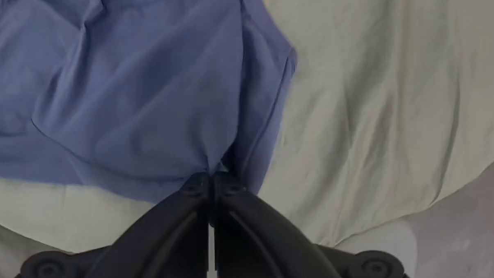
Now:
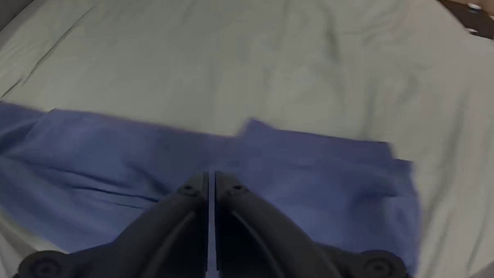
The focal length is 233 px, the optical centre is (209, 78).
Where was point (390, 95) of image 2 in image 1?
out of view
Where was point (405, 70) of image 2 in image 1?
out of view
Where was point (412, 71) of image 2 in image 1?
out of view
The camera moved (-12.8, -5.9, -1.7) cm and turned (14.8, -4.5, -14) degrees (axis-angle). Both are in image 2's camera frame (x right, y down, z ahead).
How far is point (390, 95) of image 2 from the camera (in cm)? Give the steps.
In image 1: out of view, so can't triangulate
Depth by eye ≈ 25.7 cm
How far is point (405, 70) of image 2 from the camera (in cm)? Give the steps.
In image 1: out of view, so can't triangulate
Depth by eye ≈ 27.8 cm
